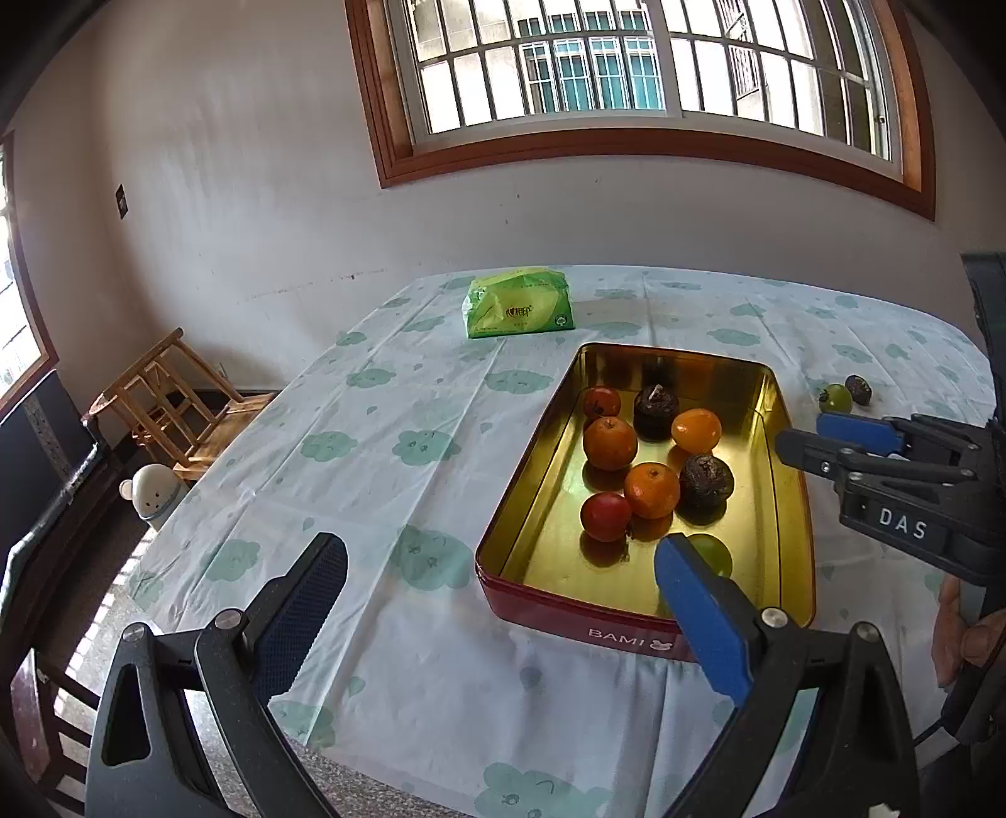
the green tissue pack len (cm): 13.2
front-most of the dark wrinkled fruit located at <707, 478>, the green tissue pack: dark wrinkled fruit
